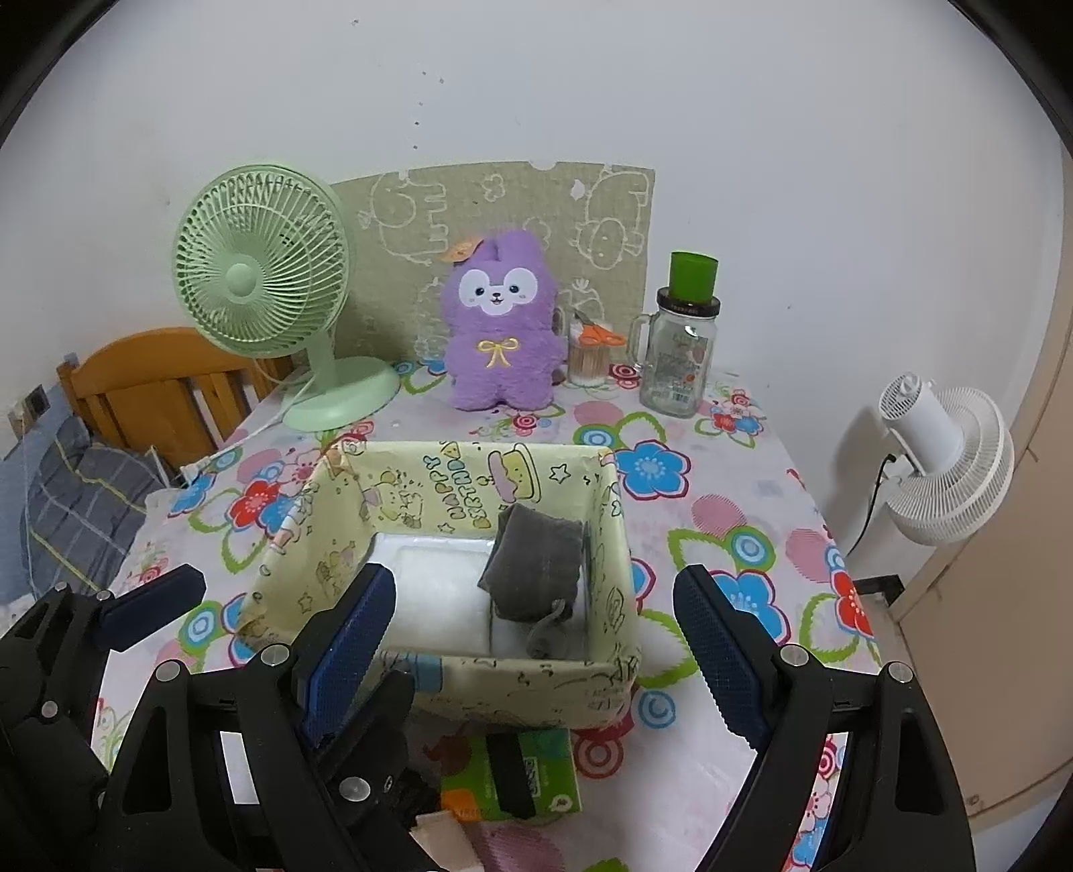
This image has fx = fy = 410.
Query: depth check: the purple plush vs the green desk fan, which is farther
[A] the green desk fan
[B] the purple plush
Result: [B] the purple plush
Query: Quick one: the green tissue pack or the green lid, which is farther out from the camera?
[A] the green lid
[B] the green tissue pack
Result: [A] the green lid
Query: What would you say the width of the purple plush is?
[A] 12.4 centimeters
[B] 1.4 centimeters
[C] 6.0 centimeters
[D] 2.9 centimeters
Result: [A] 12.4 centimeters
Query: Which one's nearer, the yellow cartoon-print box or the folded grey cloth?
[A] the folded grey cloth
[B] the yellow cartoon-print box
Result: [B] the yellow cartoon-print box
